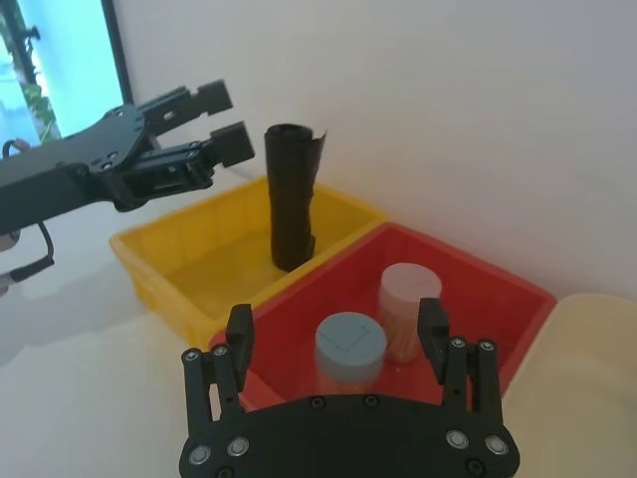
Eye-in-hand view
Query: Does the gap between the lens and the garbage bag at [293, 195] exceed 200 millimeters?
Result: yes
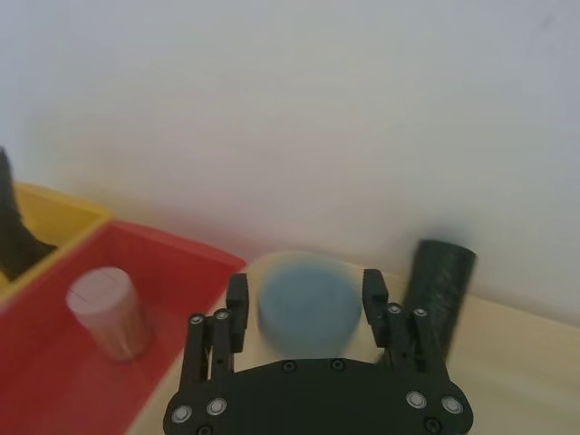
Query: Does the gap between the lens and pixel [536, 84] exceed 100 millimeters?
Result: yes
